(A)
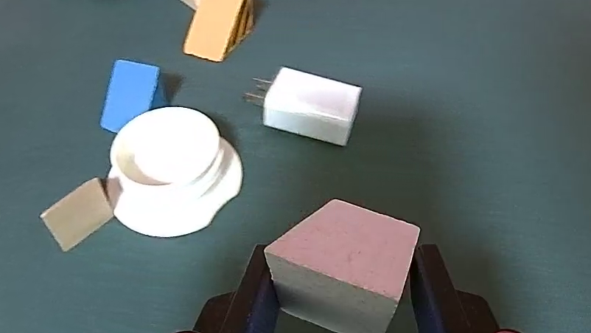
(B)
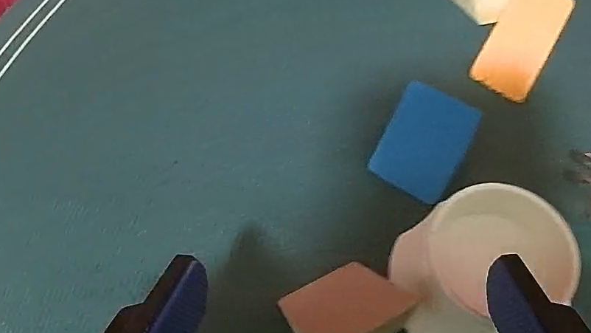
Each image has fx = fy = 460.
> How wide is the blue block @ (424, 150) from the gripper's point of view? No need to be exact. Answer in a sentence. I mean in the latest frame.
The blue block @ (424, 150) has a width of 31 mm.
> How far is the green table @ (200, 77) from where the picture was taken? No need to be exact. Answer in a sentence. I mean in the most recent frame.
The z-distance from the camera to the green table @ (200, 77) is 200 mm.
